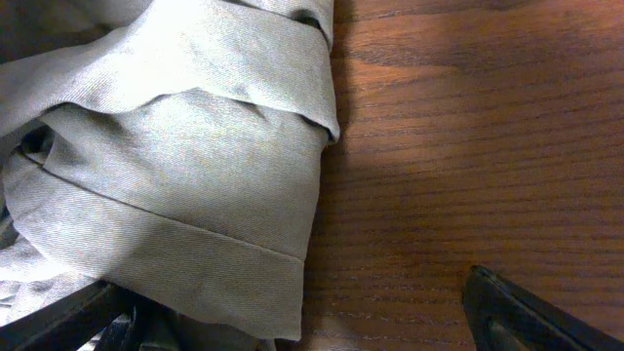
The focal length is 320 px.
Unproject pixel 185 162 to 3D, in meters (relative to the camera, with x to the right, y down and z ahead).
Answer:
(-0.034, -0.003, 0.087)

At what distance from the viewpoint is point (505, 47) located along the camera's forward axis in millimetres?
107

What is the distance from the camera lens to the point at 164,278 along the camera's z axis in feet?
0.271

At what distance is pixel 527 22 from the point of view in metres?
0.107

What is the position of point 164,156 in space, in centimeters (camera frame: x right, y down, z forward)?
(-4.0, -0.5, 8.7)

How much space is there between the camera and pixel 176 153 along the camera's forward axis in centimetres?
8.7

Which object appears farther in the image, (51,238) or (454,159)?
(454,159)

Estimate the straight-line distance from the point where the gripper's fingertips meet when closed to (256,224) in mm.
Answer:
26

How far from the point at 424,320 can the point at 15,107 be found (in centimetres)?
13.9

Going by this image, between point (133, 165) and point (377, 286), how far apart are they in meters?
0.085

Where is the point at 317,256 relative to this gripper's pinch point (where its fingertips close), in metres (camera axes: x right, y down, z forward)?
(0.003, -0.005, 0.019)

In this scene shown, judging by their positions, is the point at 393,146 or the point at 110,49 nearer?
the point at 110,49

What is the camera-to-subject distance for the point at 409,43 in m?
0.117

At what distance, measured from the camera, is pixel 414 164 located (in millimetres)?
110

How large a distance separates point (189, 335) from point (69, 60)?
91 millimetres

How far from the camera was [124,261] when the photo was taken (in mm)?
82

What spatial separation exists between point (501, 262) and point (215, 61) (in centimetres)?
10.4

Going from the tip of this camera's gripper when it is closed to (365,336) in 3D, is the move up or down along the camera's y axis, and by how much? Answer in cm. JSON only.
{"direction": "down", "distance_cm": 2.0}

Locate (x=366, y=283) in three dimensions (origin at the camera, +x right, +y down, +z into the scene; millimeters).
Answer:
(19, 37, 108)

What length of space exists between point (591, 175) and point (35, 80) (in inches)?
6.78

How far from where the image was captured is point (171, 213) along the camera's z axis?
0.085 m

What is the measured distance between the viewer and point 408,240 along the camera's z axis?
0.350 ft

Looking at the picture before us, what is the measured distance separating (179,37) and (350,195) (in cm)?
7.3

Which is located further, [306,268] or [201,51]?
[306,268]

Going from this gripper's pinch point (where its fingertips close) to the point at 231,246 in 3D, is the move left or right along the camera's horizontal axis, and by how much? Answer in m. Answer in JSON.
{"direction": "left", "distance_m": 0.021}
